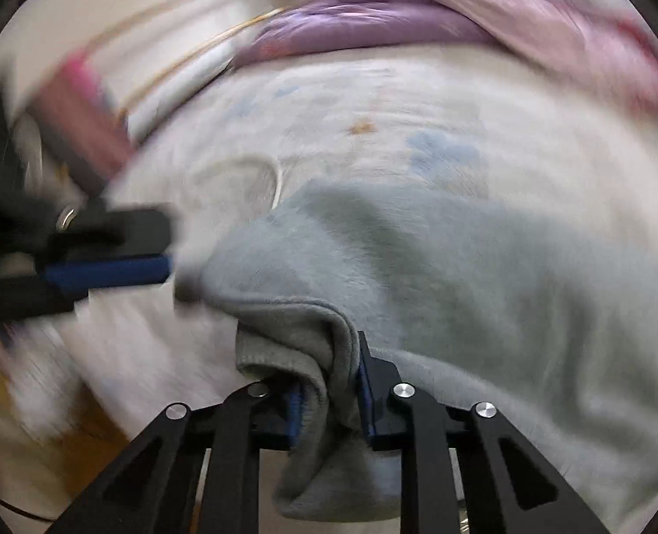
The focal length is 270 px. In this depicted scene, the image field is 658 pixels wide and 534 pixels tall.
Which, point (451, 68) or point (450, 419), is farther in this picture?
point (451, 68)

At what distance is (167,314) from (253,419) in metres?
0.27

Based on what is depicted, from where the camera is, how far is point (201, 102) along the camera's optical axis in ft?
2.10

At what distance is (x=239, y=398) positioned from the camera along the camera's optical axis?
0.08 m

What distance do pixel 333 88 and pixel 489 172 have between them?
35.1 centimetres

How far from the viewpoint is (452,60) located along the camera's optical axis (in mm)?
406

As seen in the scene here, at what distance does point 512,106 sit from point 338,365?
455mm

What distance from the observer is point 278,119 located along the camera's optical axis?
42.4 cm

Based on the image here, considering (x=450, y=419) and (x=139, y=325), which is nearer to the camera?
(x=450, y=419)

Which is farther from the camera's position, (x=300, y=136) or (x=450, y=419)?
(x=300, y=136)

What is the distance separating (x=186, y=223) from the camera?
0.35 m

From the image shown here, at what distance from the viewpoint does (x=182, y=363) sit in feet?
0.80

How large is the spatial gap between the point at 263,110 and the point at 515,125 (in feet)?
1.48

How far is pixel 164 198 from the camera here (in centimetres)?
40.5

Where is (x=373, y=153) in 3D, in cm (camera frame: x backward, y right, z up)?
(-30.3, 5.4, 13.7)

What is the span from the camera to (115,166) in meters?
0.93

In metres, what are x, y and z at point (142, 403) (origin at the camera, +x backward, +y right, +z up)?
(-0.228, -0.218, -0.158)
